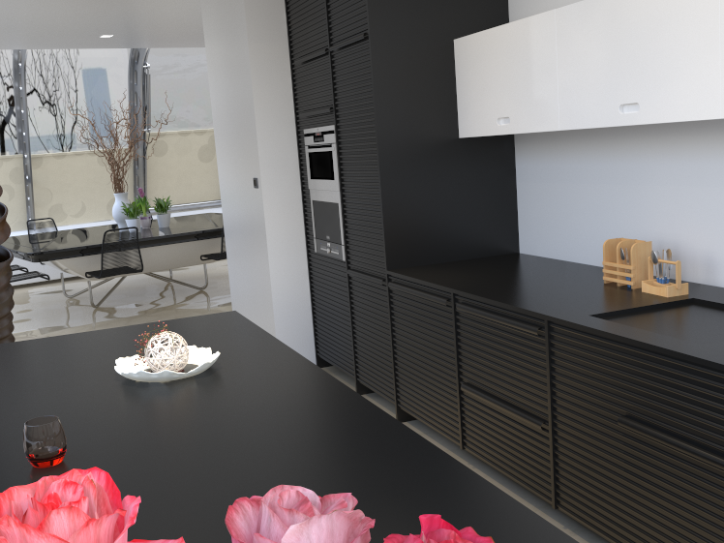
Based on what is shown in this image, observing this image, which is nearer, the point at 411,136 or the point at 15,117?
the point at 411,136

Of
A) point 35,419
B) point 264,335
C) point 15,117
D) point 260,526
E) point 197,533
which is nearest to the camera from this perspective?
point 260,526

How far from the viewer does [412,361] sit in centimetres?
445

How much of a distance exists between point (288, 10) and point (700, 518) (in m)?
4.18

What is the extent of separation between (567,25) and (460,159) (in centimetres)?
116

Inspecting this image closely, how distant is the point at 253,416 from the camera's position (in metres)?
2.23

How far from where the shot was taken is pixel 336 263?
5392 mm

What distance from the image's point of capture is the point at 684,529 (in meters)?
2.64

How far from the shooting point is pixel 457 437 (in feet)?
13.3

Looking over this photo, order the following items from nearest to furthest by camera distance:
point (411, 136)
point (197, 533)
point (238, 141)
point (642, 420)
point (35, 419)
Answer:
point (197, 533), point (35, 419), point (642, 420), point (411, 136), point (238, 141)

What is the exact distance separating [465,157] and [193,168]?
873cm

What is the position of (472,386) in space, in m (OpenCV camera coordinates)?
(0.49, 0.52, 3.84)

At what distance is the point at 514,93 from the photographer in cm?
410

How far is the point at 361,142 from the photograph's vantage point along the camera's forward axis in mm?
4729

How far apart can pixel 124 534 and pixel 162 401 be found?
7.46 ft

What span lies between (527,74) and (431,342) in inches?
52.7

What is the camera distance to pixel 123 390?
8.47ft

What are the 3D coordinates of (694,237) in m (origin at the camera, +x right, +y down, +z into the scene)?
(1.37, -0.14, 3.59)

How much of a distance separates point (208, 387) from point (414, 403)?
2099 millimetres

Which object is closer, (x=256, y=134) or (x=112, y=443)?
(x=112, y=443)

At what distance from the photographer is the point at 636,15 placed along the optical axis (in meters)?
3.26

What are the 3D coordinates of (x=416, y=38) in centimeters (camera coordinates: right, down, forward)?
(28, -121, 451)

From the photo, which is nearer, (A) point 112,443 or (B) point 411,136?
(A) point 112,443
